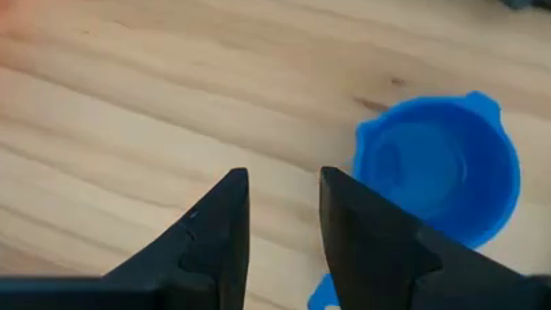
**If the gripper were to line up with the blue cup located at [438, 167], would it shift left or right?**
right

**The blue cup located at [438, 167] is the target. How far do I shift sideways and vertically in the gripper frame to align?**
right: 10.9 cm and down: 7.4 cm

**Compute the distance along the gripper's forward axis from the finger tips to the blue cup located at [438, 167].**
14.2 cm

